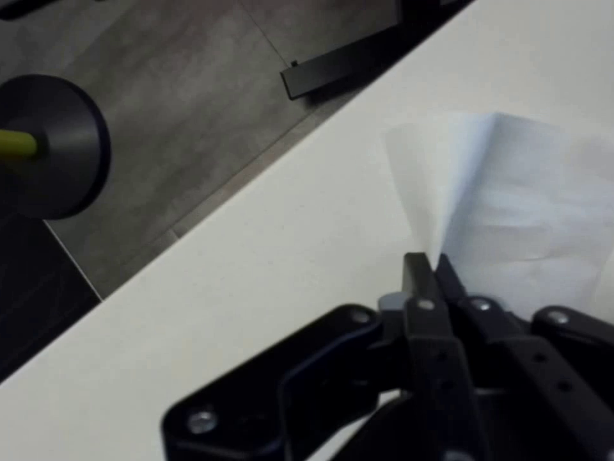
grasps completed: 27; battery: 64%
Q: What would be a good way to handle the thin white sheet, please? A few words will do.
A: Grip an edge gently; avoid tearing.
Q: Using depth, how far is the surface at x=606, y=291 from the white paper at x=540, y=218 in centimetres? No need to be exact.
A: 4 centimetres.
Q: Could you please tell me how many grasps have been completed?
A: 27 grasps
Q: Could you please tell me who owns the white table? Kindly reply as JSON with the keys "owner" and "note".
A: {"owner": null, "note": "The photo can't show who owns the table."}
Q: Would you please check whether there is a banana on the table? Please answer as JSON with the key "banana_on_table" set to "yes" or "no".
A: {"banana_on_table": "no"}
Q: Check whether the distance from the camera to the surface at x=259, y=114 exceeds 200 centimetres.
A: No.
